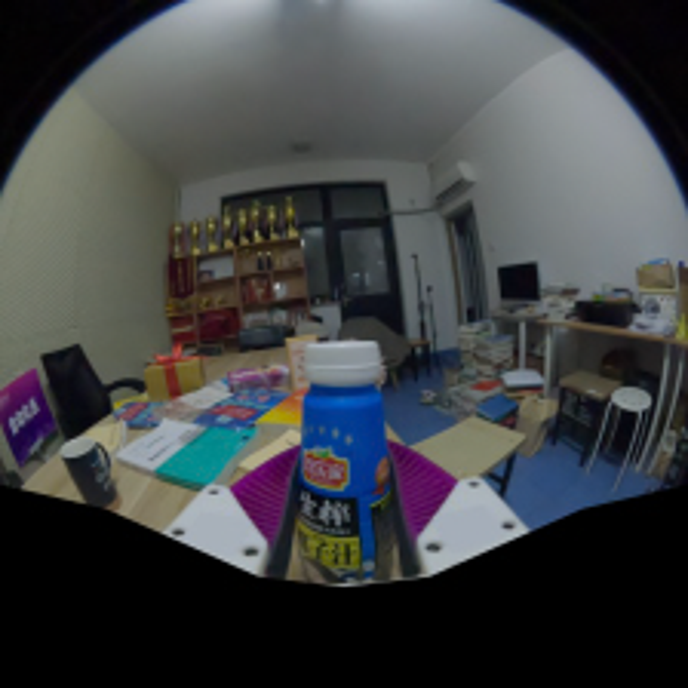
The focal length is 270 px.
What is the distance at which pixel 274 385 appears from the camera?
2.607 ft

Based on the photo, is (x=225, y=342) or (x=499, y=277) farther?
(x=225, y=342)

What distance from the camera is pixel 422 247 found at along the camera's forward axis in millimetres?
3556

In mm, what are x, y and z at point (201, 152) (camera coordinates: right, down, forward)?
(-1727, -2276, 2204)

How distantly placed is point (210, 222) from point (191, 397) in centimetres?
310.9

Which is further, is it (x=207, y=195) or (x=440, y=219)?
(x=440, y=219)

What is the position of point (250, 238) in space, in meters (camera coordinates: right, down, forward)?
(-1.193, -1.306, 3.032)

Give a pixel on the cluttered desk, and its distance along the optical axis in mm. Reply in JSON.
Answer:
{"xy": [185, 492], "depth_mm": 286}

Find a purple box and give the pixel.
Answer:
(29, 416)

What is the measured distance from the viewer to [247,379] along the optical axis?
0.77 meters

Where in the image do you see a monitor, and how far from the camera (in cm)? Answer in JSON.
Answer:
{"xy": [517, 281], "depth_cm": 211.5}

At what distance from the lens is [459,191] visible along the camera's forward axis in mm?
2830

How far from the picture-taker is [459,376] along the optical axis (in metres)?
2.30

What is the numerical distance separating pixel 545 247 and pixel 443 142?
7.050ft

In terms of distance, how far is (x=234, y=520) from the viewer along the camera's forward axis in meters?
0.07

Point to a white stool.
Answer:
[631,400]

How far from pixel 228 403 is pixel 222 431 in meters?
0.14

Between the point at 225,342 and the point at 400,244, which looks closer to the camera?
the point at 225,342

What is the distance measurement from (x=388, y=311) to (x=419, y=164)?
2.43 meters

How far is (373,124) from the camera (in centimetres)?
231.8

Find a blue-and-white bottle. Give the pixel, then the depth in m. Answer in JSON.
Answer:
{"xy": [342, 456], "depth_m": 0.101}

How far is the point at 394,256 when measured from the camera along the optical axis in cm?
352.0

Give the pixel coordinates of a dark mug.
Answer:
(90, 468)
